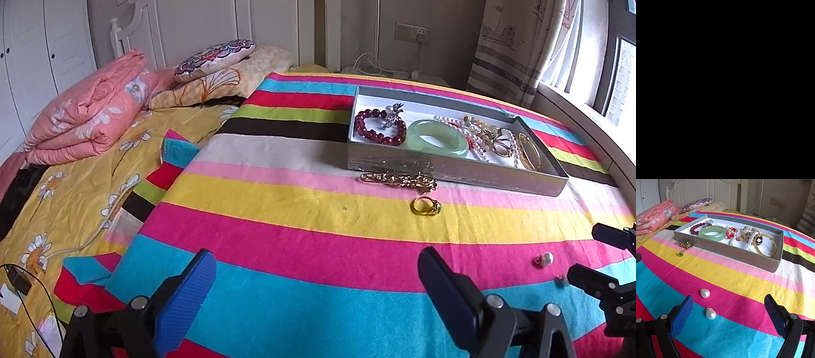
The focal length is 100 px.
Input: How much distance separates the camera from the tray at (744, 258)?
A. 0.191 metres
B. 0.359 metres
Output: A. 0.191 metres
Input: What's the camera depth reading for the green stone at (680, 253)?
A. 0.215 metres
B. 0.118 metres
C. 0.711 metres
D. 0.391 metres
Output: A. 0.215 metres
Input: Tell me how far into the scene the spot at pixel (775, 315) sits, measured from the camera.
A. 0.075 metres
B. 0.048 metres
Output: A. 0.075 metres
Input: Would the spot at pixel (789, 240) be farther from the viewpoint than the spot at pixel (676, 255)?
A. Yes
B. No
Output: A. Yes
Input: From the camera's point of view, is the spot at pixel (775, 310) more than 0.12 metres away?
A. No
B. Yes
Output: A. No
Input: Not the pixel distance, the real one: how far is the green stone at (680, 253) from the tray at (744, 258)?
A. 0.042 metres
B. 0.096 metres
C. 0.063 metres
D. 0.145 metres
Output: D. 0.145 metres
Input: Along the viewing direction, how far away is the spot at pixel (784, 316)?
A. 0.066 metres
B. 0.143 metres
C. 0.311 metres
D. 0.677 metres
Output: A. 0.066 metres
